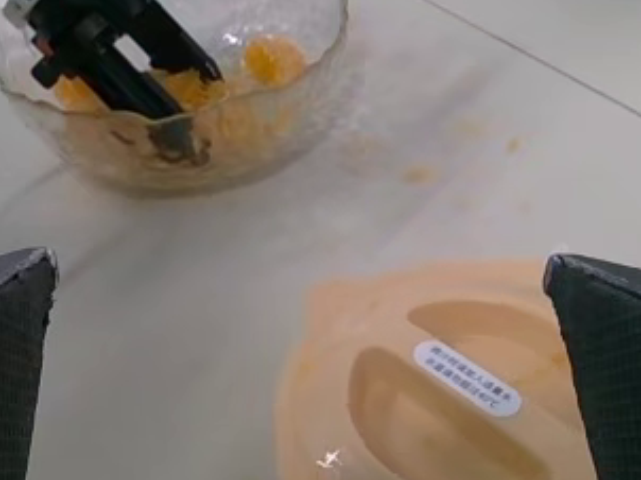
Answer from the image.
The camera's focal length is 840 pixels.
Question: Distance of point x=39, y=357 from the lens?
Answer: Somewhere near 3.7 inches.

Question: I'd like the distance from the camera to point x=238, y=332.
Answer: Close to 13.1 inches.

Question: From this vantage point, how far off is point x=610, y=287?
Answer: Somewhere near 3.6 inches.

